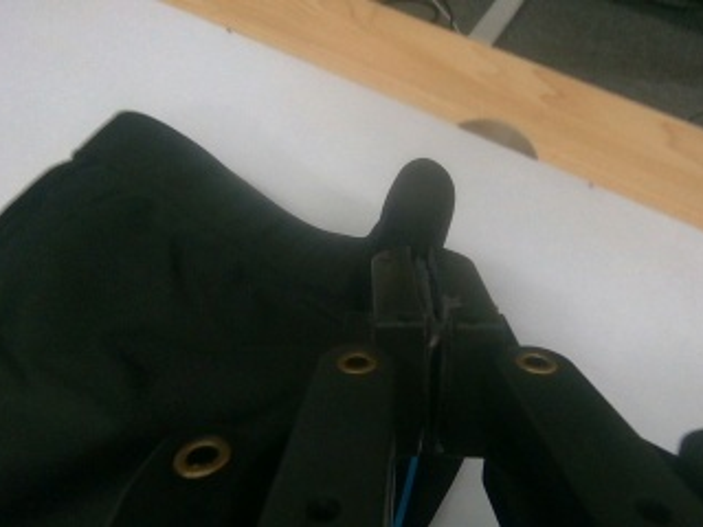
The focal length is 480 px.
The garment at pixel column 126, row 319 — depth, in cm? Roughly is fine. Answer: It's about 17 cm away.
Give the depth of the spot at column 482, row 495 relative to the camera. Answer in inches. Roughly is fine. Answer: 6 in from the camera.
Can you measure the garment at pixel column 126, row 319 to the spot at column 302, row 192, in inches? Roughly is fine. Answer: My estimate is 3 in.
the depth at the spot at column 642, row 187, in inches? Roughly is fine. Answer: Roughly 10 in from the viewpoint.
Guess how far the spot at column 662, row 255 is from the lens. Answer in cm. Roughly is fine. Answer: That's 20 cm.
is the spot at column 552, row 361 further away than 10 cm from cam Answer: no
